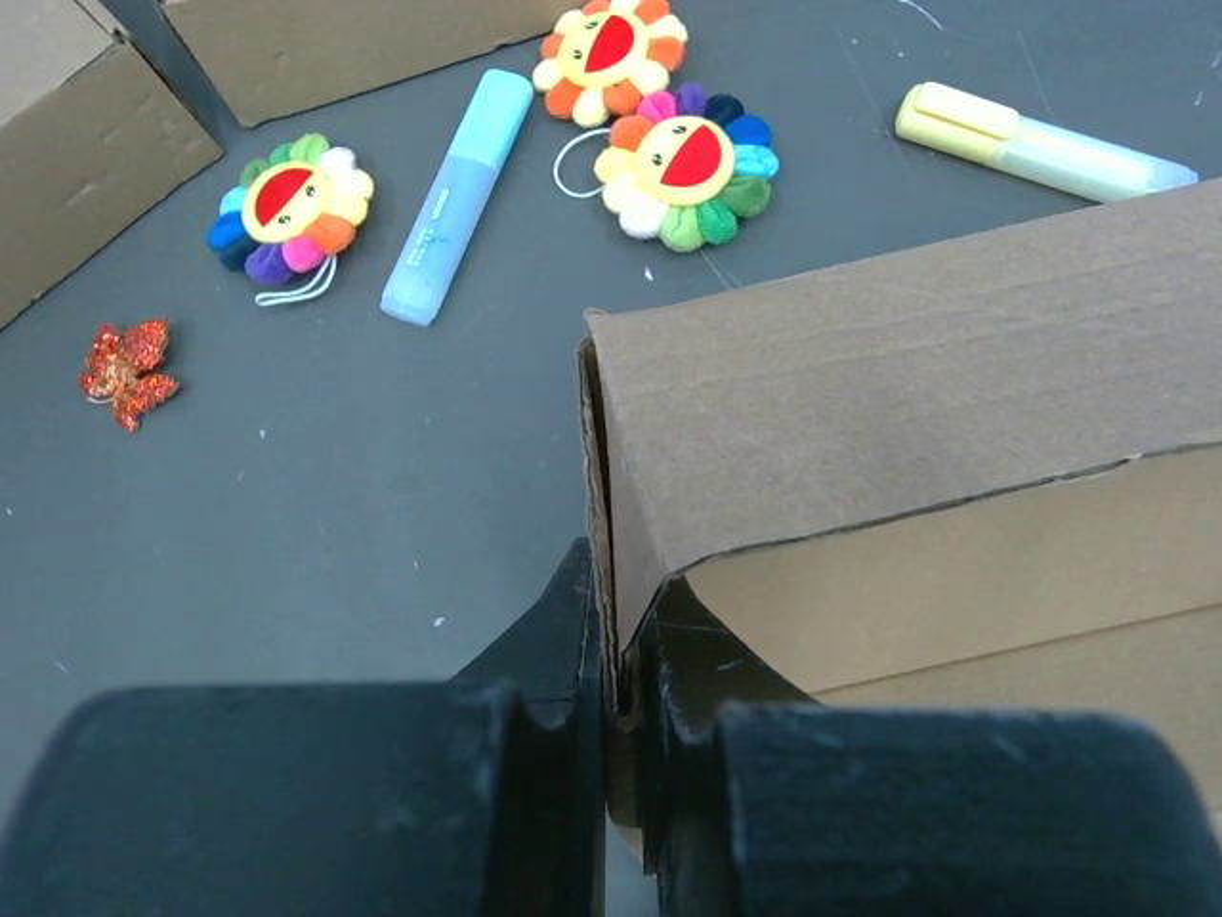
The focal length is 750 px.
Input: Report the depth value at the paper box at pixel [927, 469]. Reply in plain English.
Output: Along the camera's viewing axis, the paper box at pixel [927, 469] is 9.5 centimeters out.
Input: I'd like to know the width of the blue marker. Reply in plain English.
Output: The width across the blue marker works out to 2.3 centimeters.
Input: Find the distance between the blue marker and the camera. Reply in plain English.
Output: The distance between the lens and the blue marker is 30.8 centimeters.
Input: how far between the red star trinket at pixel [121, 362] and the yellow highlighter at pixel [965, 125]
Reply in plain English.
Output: The 3D distance between the red star trinket at pixel [121, 362] and the yellow highlighter at pixel [965, 125] comes to 35.8 centimeters.
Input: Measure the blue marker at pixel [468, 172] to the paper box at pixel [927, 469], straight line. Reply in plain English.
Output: Taking depth into account, the blue marker at pixel [468, 172] and the paper box at pixel [927, 469] are 26.4 centimeters apart.
